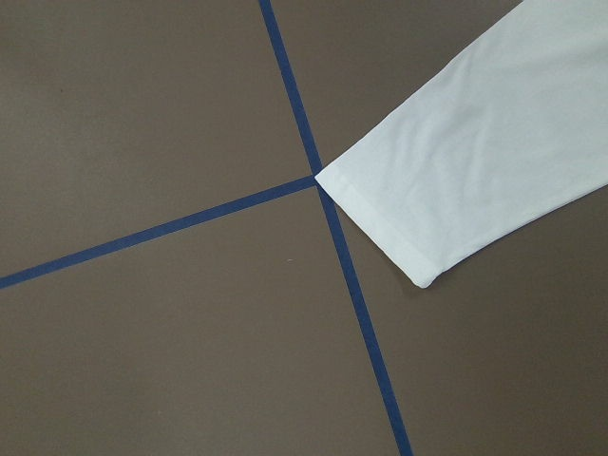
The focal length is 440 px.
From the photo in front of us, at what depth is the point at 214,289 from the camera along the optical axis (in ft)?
1.249

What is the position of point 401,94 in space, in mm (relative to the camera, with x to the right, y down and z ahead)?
(88, -123, 400)

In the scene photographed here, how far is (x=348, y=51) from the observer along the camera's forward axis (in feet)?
1.354

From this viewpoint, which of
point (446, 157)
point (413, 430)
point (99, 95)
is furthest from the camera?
point (99, 95)

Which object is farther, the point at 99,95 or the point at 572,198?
the point at 99,95

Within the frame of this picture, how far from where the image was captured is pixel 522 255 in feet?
1.197

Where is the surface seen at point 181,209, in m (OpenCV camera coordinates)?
(-0.110, -0.019, 0.395)

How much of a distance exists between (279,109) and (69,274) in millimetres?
241

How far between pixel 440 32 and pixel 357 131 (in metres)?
0.121

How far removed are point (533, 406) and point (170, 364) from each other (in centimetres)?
29.5

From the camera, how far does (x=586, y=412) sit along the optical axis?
13.34 inches

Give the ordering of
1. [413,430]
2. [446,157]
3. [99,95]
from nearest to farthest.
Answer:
[413,430], [446,157], [99,95]

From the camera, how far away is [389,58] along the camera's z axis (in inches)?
16.02

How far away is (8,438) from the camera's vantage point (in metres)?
0.380

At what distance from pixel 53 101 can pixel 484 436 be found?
1.606 feet

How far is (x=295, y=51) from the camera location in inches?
16.39

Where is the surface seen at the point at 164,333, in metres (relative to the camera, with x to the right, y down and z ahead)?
(-0.120, 0.089, 0.380)

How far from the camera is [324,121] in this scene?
40.2 cm

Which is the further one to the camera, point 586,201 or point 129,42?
point 129,42

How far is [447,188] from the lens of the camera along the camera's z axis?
38.2 cm

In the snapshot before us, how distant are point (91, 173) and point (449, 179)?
326mm

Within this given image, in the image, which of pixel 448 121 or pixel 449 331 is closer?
pixel 449 331

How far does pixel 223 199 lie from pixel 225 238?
0.118 feet
